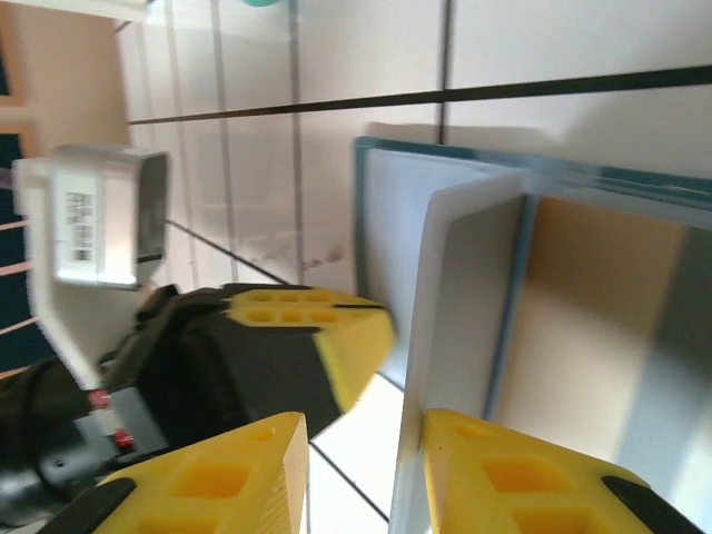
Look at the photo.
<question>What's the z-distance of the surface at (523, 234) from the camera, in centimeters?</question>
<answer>13.0 cm.</answer>
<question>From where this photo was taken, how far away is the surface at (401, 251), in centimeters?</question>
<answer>17.9 cm.</answer>
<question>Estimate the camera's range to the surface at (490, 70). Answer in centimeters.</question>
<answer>13.3 cm.</answer>
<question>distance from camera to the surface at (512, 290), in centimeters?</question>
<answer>13.5 cm.</answer>
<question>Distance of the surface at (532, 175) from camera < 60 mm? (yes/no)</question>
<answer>No.</answer>
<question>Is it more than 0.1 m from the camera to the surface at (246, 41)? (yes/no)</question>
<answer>Yes.</answer>
